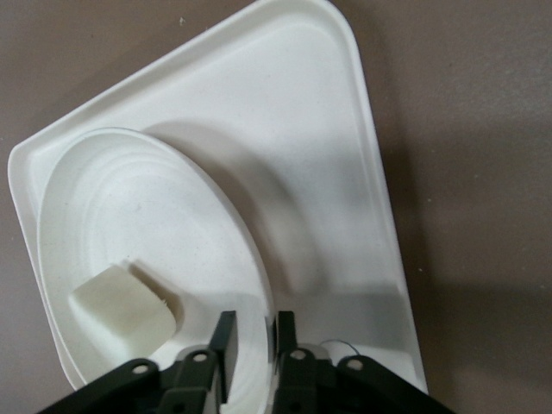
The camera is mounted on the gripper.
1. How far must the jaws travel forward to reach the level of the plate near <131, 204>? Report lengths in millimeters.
Close to 47 millimeters.
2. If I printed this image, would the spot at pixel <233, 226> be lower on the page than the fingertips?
No.
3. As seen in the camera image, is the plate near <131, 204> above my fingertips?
Yes.
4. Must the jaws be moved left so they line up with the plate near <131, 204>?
Yes
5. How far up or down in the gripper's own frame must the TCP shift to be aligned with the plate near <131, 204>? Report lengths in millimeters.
Shift 57 millimeters up.
